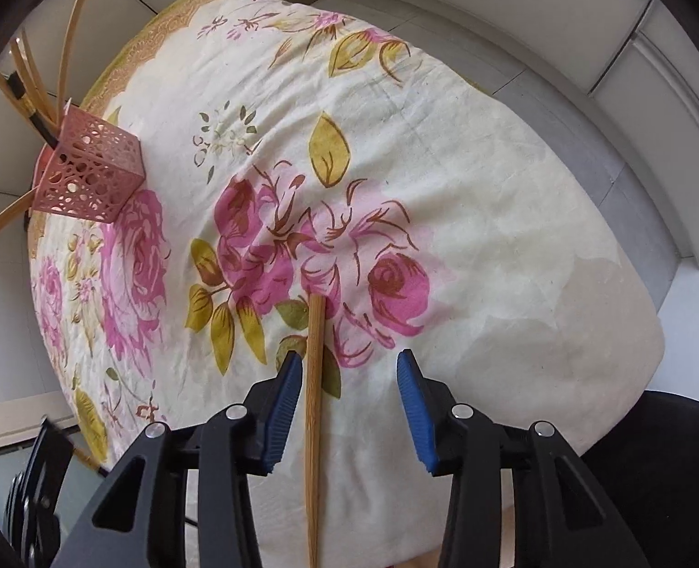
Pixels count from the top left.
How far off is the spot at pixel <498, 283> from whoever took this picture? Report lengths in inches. 4.9 in
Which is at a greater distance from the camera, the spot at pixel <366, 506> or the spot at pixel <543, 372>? the spot at pixel <366, 506>
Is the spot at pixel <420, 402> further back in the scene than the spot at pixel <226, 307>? no
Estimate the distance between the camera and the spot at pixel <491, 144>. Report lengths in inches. 4.9 in
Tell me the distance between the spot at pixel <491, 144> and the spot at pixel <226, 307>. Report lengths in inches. 7.1 in
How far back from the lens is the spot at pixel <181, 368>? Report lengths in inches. 6.8 in
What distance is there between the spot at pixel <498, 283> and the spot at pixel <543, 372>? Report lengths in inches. 2.1 in
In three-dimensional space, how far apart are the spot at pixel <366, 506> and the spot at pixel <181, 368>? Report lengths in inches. 6.2 in
